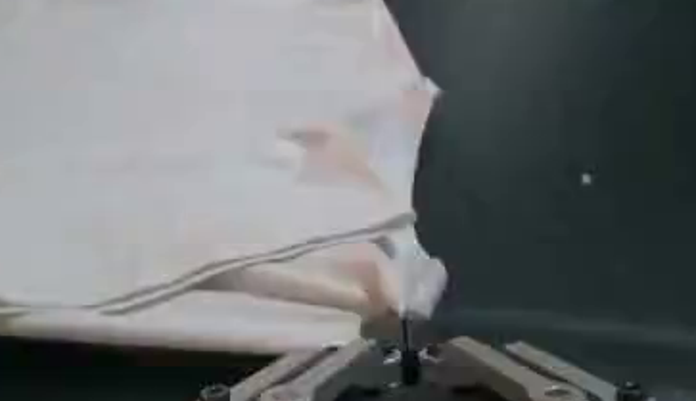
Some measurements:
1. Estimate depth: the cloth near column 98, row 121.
34.6 cm
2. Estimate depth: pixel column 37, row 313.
23.8 cm
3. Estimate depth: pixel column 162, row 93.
37.1 cm
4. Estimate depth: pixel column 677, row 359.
24.6 cm
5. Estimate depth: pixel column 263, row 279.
25.3 cm
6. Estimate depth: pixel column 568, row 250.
29.3 cm
